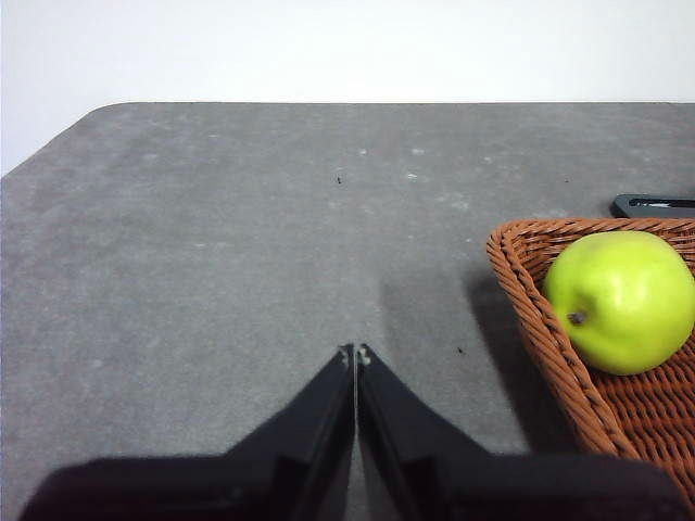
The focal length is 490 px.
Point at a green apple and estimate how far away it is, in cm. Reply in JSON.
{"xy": [622, 301], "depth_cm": 23.0}
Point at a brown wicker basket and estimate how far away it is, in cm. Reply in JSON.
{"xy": [542, 326], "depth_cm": 22.3}
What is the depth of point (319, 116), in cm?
67.8
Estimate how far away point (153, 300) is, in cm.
33.8
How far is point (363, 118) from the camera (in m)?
0.672
